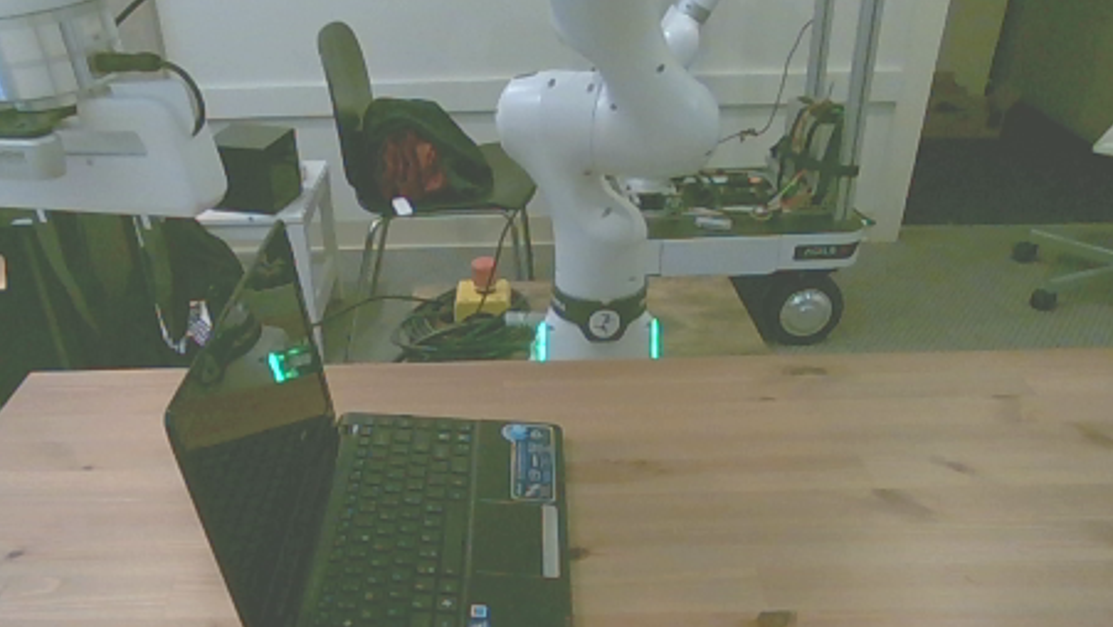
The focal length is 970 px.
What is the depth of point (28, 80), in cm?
56.6
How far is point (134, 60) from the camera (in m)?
0.571
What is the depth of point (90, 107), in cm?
58.6
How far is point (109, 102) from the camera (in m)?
0.578
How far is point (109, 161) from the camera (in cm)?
60.4
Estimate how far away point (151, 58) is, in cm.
56.5
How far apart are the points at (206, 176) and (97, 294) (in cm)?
16.7
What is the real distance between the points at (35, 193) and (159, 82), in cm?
13.6
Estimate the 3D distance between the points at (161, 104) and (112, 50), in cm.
5.9
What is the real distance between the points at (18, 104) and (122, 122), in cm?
6.8
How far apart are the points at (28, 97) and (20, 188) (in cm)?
9.3
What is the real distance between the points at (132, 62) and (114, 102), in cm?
2.5
